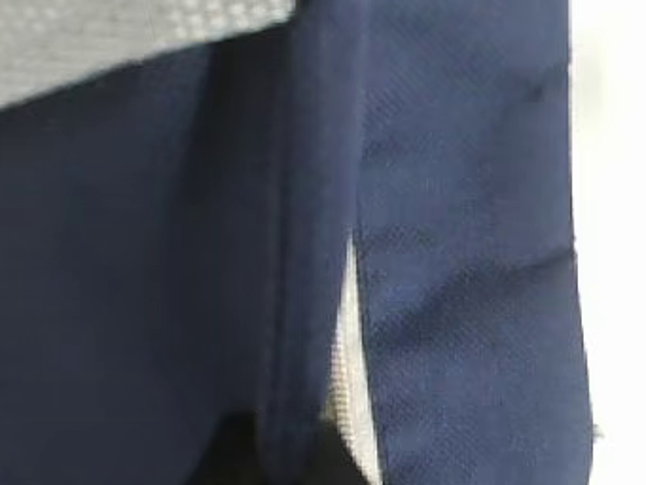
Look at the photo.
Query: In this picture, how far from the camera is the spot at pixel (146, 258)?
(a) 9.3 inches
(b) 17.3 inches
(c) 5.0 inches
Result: c
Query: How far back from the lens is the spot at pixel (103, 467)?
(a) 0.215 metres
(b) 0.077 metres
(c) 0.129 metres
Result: c
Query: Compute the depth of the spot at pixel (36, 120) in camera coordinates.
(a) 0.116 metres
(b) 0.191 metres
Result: a
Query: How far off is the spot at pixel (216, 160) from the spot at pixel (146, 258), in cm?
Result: 1.8 centimetres
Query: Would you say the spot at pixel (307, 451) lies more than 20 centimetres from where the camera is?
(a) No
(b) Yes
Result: a
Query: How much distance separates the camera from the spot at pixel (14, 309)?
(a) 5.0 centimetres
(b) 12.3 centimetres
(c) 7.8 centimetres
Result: b
